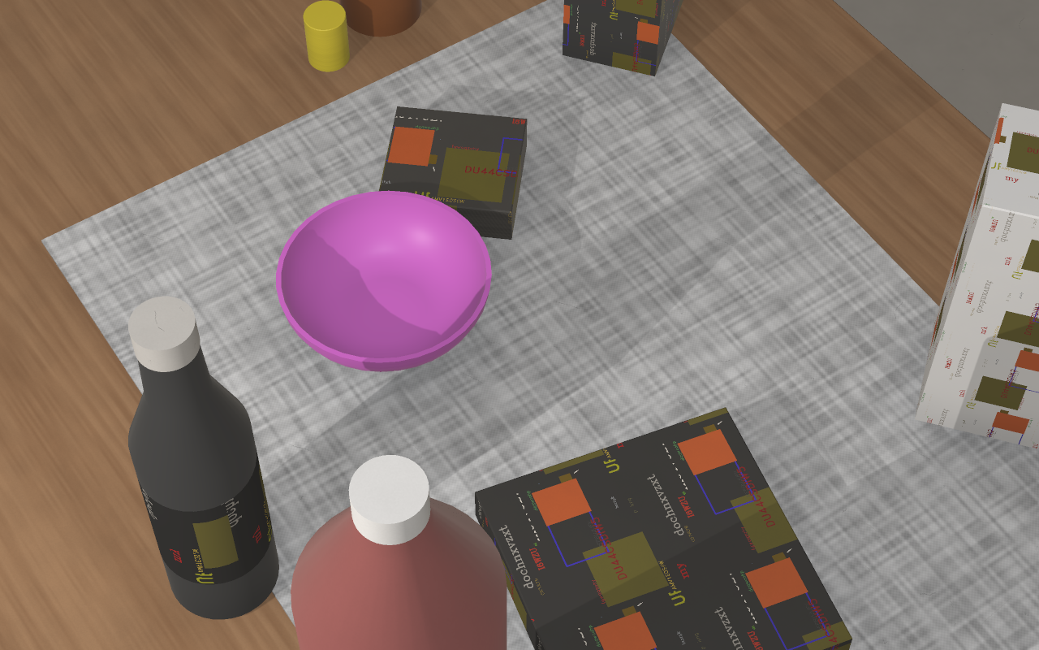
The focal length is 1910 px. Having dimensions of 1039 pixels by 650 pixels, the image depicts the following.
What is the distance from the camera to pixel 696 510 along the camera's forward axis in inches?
40.85

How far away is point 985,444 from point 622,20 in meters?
0.357

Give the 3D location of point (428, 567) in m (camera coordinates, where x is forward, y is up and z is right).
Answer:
(0.734, -0.093, -0.035)

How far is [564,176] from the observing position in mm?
1210

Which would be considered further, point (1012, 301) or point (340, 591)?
point (1012, 301)

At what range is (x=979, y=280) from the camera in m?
0.990

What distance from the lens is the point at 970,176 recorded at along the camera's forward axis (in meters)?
1.214

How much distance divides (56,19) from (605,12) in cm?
37.4

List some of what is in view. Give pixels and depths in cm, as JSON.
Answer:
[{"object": "bottle", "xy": [198, 470], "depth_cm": 91.1}, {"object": "box", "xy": [459, 163], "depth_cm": 117.9}]

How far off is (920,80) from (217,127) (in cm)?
46.2

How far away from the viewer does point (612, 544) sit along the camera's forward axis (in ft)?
3.363

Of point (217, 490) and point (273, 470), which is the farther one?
point (273, 470)

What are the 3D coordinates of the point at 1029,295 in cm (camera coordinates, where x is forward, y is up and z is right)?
(98.8, 1.5, 26.4)

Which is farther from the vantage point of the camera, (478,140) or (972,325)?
(478,140)

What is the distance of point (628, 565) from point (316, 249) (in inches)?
11.09

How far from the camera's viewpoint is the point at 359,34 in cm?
128.4

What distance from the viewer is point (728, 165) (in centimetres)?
121.6

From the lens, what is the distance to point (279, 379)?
44.03 inches
